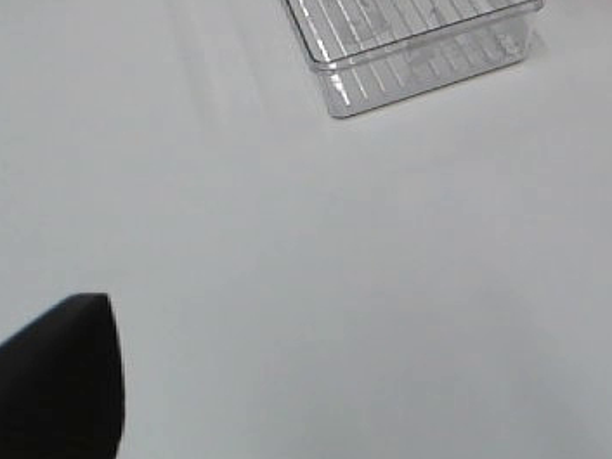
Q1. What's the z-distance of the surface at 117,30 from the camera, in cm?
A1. The camera is 54.1 cm from the surface at 117,30.

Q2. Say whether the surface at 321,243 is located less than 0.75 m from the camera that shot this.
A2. yes

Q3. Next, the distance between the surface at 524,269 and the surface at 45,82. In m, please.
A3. It's about 0.302 m.

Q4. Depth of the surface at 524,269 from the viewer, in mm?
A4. The camera is 404 mm from the surface at 524,269.

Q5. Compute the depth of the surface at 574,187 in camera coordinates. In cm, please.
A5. Close to 42.6 cm.

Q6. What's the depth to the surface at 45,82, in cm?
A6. I'd estimate 52.2 cm.

